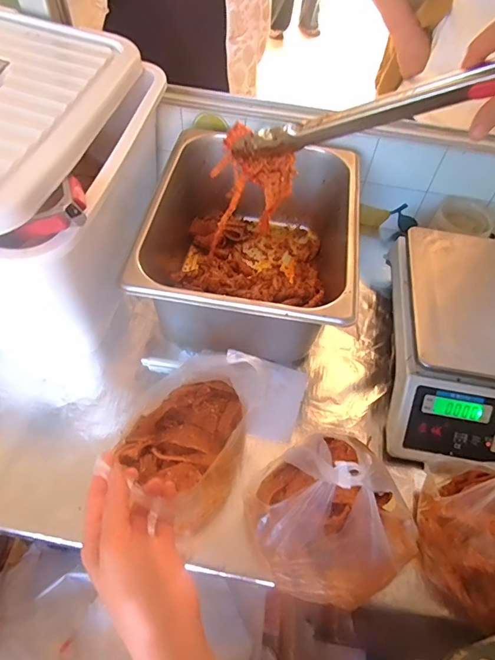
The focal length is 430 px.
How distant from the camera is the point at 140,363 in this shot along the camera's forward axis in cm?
56.4

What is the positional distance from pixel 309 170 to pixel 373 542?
19.95 inches

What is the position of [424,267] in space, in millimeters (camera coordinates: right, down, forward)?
(227, -80, 546)

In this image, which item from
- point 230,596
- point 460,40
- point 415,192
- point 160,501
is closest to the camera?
point 160,501

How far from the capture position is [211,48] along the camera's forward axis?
78.0 centimetres

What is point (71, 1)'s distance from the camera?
71.4 cm

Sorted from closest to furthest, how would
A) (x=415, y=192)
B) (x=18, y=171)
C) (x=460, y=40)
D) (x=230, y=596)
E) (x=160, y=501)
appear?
(x=160, y=501)
(x=18, y=171)
(x=230, y=596)
(x=415, y=192)
(x=460, y=40)

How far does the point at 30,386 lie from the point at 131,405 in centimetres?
13.2

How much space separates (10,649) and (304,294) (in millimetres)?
537

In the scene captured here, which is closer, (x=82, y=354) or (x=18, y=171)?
(x=18, y=171)

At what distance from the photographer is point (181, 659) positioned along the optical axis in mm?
255

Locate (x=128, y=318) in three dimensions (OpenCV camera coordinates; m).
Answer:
(-0.167, -0.016, 0.601)

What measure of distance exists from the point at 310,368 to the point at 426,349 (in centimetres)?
16.3

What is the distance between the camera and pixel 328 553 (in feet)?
1.316

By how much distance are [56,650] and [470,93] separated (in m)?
0.709

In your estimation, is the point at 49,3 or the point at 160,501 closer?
the point at 160,501

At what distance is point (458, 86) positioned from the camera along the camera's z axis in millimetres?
338

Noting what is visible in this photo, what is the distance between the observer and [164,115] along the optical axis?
64.9 cm

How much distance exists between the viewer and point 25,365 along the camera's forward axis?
55.3 centimetres

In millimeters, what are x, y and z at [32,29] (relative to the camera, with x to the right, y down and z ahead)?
(-279, -389, 553)

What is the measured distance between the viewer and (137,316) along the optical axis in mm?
606

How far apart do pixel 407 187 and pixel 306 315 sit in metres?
0.375
